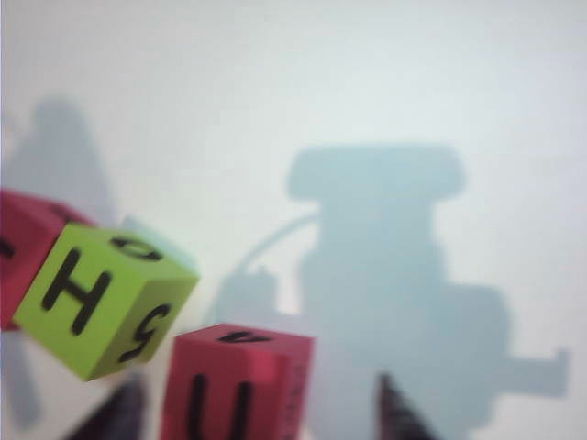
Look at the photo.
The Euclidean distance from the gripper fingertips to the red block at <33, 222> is 0.155 m.
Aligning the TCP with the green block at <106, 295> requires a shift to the left.
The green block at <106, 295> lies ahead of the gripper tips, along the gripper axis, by 0.074 m.
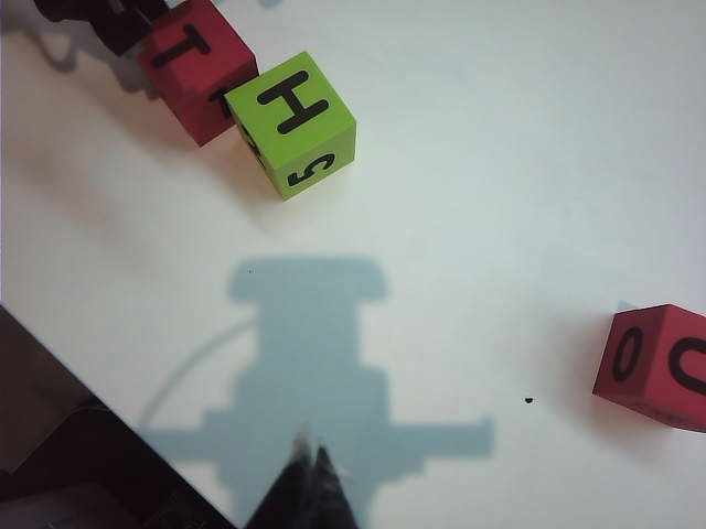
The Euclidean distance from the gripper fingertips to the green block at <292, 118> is 0.205 m.
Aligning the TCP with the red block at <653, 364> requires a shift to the right.
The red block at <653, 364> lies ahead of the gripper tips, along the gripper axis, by 0.124 m.
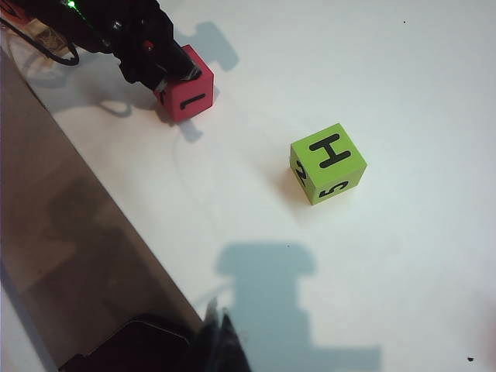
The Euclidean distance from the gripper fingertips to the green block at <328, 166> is 0.240 m.
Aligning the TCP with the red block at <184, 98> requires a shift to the left.
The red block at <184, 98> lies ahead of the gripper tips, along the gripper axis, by 0.304 m.
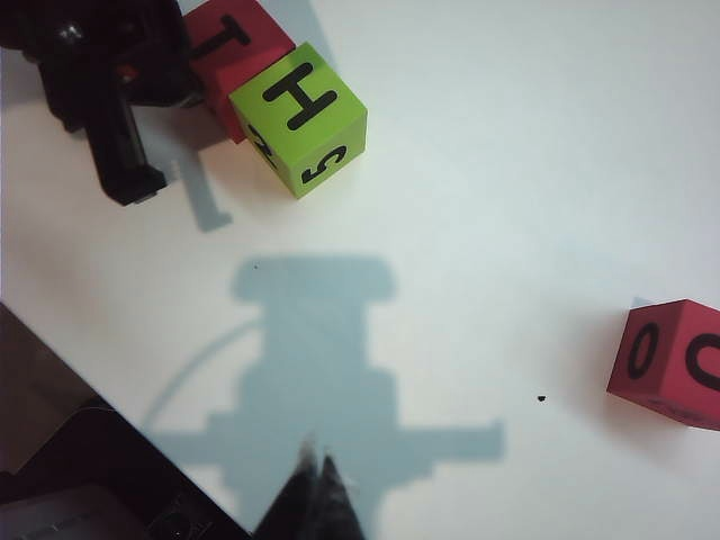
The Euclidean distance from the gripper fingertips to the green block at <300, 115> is 0.204 m.
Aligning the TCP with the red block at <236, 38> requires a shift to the left.
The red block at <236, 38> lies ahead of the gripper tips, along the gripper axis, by 0.228 m.
